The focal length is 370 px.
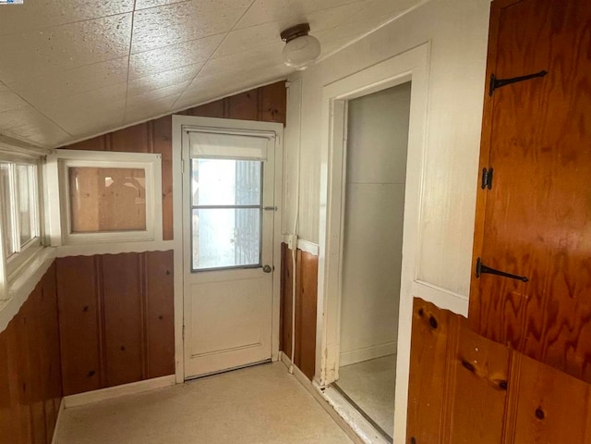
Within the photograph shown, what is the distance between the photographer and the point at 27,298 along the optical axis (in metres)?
1.59

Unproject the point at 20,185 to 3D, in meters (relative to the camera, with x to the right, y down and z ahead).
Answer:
(-1.49, -0.20, 2.01)

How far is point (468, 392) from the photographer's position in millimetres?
1477

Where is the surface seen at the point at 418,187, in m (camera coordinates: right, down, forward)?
(0.55, -0.16, 1.67)

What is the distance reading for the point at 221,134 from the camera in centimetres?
281

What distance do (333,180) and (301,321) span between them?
3.76 ft

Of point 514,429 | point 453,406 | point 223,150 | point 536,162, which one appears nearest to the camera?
point 536,162

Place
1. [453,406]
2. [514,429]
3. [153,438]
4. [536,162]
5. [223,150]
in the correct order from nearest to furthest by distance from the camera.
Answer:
[536,162] → [514,429] → [453,406] → [153,438] → [223,150]

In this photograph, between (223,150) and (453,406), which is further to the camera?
(223,150)

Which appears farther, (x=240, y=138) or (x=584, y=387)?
(x=240, y=138)

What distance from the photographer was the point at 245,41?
1.30 meters

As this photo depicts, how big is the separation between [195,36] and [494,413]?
161 centimetres

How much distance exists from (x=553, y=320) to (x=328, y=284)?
158cm

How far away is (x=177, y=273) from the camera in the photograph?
2.78 meters

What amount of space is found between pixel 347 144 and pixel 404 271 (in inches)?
42.8

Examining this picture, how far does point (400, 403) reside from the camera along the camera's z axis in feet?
6.02

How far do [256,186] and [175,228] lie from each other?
27.5 inches

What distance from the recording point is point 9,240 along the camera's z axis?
5.57ft

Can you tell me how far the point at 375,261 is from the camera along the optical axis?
2871 mm

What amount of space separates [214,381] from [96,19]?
2765mm

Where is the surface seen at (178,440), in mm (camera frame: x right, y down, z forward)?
(-702, 1313, 2236)

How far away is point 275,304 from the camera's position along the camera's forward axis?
10.3 feet

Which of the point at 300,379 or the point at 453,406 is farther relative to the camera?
the point at 300,379
